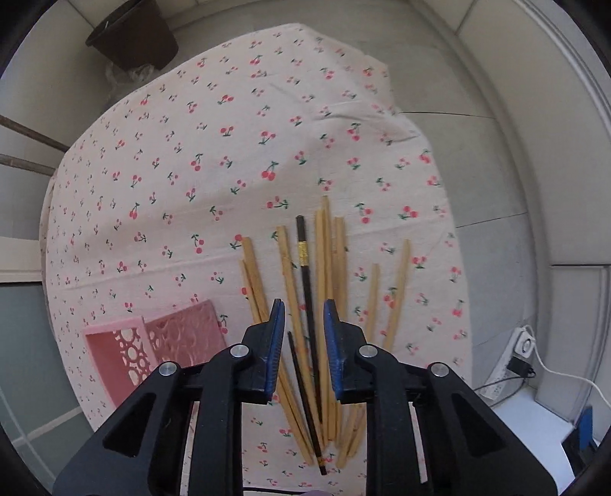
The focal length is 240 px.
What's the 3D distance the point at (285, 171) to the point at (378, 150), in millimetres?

85 millimetres.

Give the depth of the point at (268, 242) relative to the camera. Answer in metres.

0.188 metres.

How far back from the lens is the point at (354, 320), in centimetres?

18.3 centimetres.

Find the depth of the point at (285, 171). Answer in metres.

0.183 metres.

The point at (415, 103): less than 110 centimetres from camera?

Yes.

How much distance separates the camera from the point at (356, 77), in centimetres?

21.9 centimetres.

